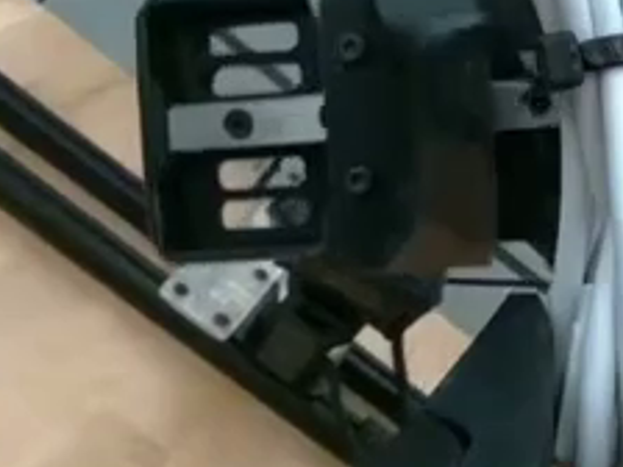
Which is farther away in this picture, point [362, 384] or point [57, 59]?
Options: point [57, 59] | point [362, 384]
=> point [57, 59]
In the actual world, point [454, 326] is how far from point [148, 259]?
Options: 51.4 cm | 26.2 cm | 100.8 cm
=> 26.2 cm
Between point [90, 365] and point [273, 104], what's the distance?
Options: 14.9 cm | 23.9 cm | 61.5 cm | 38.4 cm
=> 38.4 cm
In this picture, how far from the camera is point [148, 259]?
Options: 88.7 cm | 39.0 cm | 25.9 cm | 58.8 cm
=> 58.8 cm
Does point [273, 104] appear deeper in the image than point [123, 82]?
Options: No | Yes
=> No
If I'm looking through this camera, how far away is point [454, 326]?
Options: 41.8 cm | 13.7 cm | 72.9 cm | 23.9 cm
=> 72.9 cm
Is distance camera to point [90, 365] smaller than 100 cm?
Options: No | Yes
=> Yes
